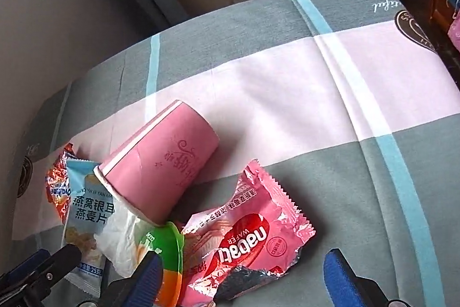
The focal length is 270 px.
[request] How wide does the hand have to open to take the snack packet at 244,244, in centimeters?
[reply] 6.3cm.
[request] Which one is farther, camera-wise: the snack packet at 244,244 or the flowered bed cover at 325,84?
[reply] The flowered bed cover.
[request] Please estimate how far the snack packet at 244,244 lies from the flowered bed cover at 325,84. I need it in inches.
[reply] 6.0in.
